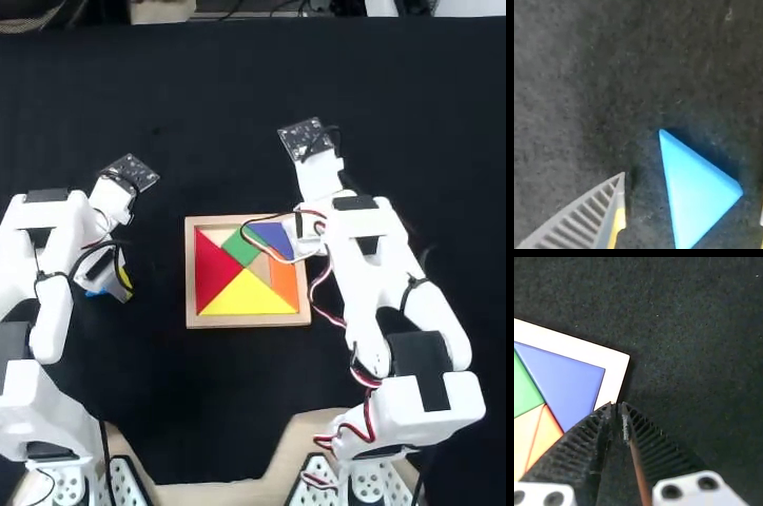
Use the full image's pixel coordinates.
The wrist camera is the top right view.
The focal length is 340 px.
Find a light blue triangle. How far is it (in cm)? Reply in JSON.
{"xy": [696, 194], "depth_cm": 11.3}
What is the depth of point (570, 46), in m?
0.10
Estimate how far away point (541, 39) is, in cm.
10.3
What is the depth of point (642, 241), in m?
0.13
